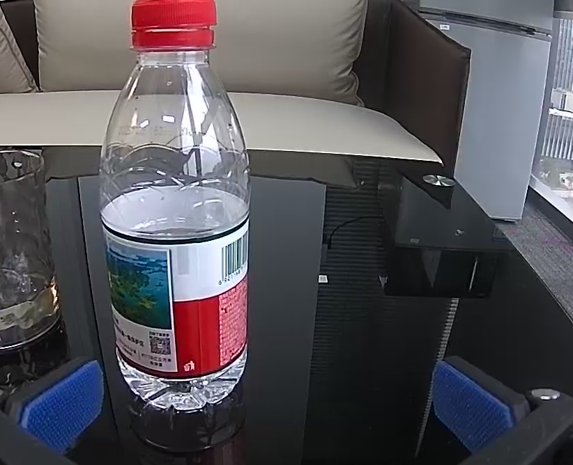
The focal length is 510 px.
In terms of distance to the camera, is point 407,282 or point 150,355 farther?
point 407,282

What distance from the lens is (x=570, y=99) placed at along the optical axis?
167.8 centimetres

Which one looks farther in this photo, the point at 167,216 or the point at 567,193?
the point at 567,193

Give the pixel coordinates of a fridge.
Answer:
[482,66]

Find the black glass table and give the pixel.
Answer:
(413, 344)

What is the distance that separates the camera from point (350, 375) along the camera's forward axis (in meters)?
0.296

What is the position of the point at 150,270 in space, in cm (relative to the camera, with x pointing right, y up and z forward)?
(-6.1, -1.7, 22.8)

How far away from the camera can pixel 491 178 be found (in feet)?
5.967

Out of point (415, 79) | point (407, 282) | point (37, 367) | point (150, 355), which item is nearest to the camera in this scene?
point (150, 355)

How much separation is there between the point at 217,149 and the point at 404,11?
1.410 meters

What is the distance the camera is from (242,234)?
24.6cm

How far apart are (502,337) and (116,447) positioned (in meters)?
0.257

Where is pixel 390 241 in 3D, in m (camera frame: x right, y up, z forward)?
(0.095, -0.008, 0.469)

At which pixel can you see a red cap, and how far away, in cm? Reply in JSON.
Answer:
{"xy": [173, 22], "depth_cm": 19.8}

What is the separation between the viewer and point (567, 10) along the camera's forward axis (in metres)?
1.530

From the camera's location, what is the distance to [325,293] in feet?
1.253

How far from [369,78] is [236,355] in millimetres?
1480

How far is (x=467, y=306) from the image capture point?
1.216 feet

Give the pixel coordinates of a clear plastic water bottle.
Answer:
(177, 233)

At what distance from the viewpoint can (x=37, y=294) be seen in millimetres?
302

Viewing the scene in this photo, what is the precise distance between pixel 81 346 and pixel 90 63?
4.240ft
